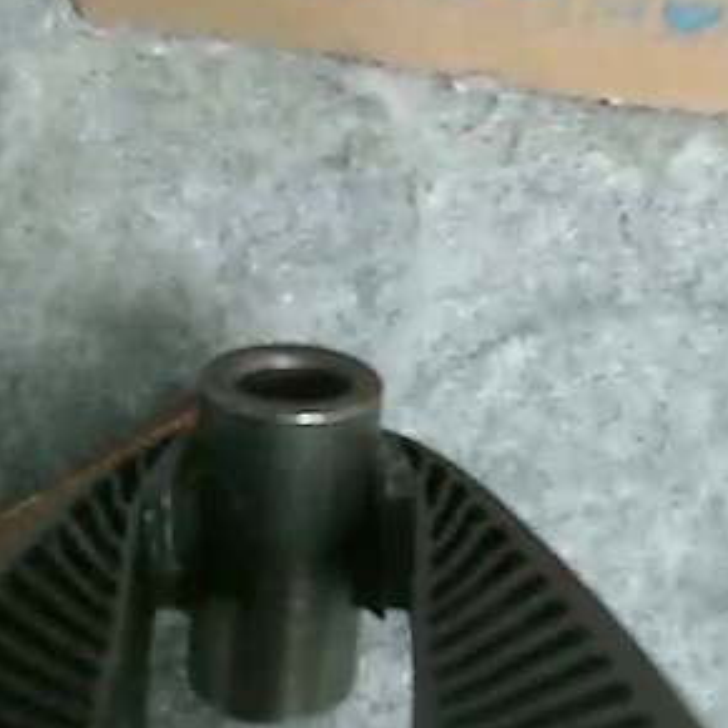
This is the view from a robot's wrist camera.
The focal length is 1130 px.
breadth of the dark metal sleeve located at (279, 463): 18 mm.
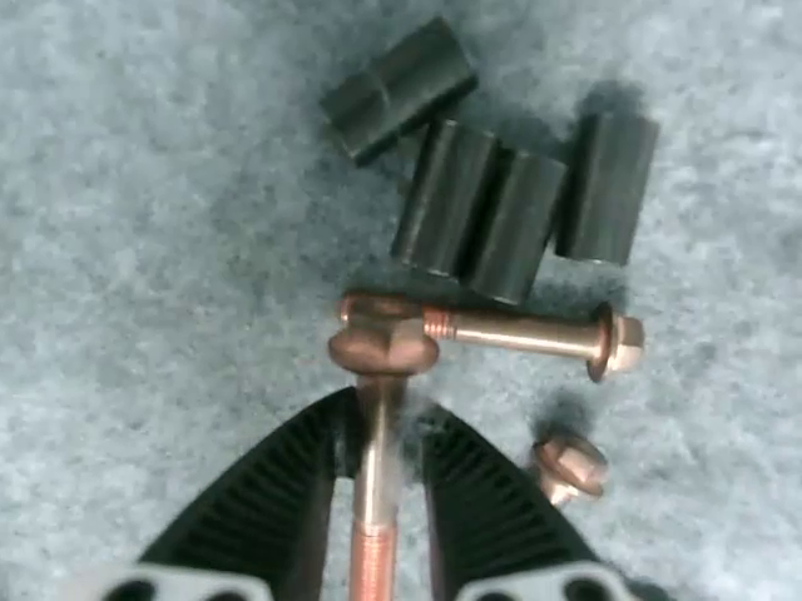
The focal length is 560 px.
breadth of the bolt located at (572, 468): 17 mm.
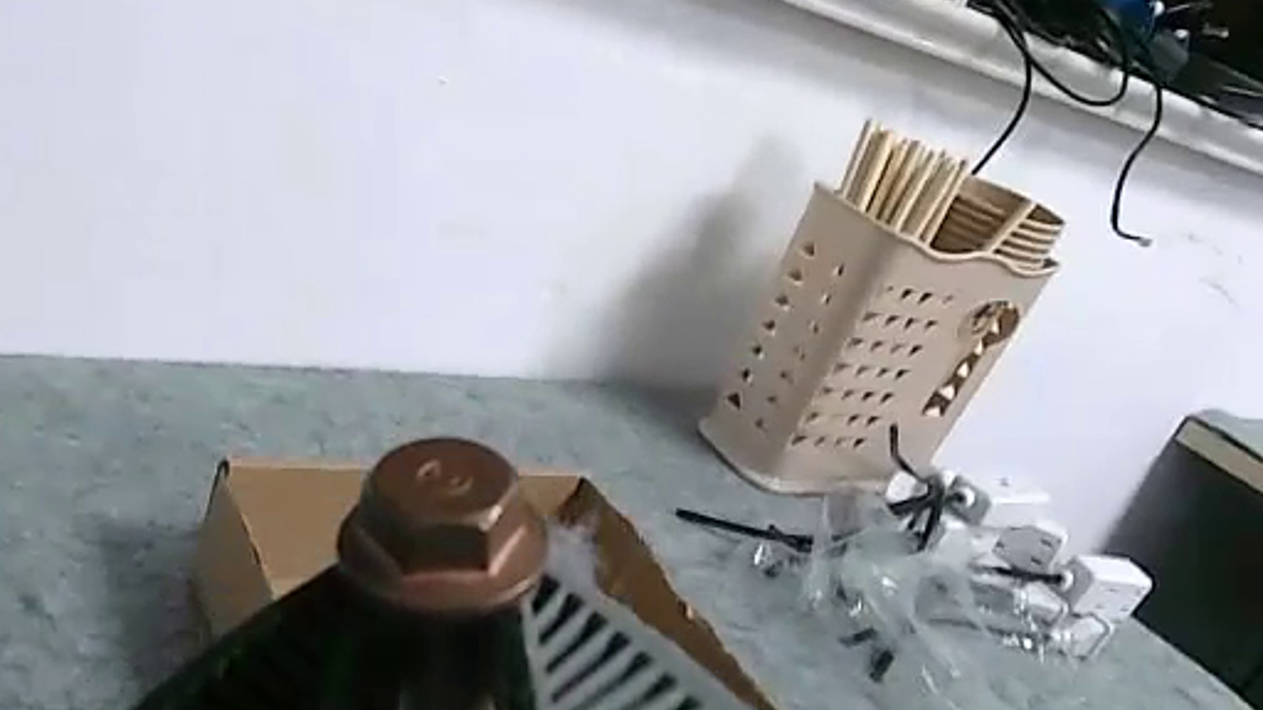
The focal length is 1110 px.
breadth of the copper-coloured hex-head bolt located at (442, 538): 21 mm.
